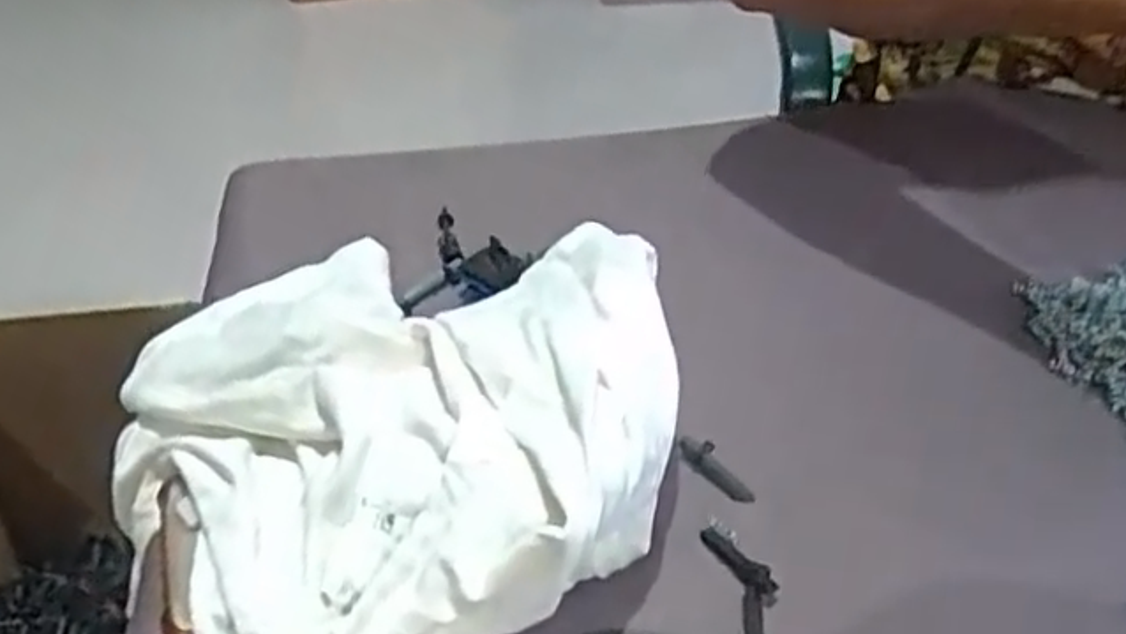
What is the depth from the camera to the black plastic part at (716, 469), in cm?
41.0
